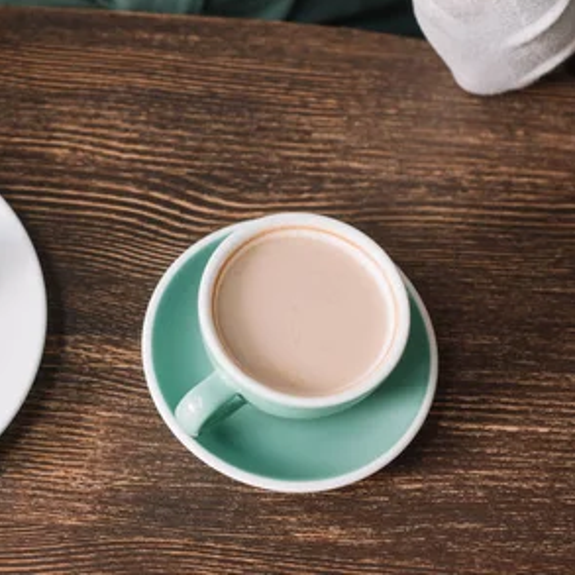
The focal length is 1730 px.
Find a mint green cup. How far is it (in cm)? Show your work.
Position in the image: (248, 387)
Edges: (181, 426), (381, 250)
Size in the image = sqrt((381 - 181)^2 + (426 - 250)^2) = 266 px
Real size ≈ 12.4 cm
Distance from the camera = focal length * real size / size in the image = 1730 * 12.4 / 266 = 80.6 cm
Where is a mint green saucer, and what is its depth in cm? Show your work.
Position in the image: (269, 434)
Edges: (144, 348), (407, 442)
Size in the image = sqrt((407 - 144)^2 + (442 - 348)^2) = 279 px
Real size ≈ 13.3 cm
Distance from the camera = focal length * real size / size in the image = 1730 * 13.3 / 279 = 82.5 cm
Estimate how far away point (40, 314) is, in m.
0.864
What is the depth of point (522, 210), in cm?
90.3
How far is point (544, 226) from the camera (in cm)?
89.8
